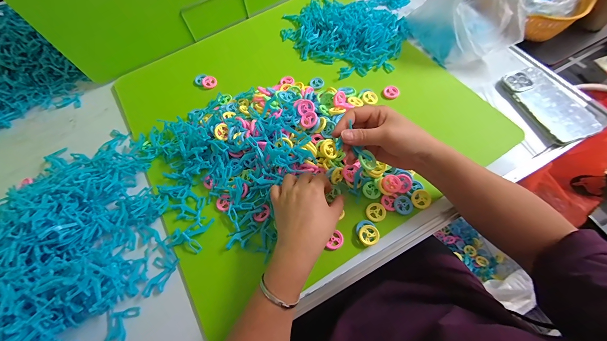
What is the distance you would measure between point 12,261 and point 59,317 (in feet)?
0.310

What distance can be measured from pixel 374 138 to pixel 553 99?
39.1 centimetres

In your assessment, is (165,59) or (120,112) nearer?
(120,112)

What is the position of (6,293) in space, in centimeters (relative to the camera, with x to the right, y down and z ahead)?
(-36.9, 15.4, 32.5)

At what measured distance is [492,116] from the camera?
1.576 feet

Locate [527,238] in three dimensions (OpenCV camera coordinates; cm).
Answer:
(29.7, 9.0, 34.6)

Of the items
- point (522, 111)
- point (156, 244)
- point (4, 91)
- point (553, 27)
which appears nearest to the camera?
point (156, 244)

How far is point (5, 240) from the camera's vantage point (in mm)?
356

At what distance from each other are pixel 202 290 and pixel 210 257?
47mm

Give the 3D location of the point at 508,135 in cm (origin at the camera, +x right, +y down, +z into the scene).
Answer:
(37.3, -6.3, 47.4)

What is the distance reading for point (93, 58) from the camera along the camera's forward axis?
1.838 ft

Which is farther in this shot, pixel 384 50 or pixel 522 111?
pixel 384 50

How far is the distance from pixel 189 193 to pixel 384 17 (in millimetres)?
548

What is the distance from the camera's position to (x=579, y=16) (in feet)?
1.853

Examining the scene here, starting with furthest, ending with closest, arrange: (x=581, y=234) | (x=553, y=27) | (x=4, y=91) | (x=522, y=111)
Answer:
(x=553, y=27) > (x=4, y=91) > (x=522, y=111) > (x=581, y=234)

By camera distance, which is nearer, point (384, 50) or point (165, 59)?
point (384, 50)

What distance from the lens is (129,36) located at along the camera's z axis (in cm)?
61.7

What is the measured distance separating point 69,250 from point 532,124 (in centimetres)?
78.6

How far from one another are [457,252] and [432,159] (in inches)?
19.54

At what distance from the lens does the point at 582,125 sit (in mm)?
435

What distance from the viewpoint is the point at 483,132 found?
0.505 m

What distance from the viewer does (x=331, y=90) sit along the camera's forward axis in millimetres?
485

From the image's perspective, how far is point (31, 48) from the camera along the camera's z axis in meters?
0.547
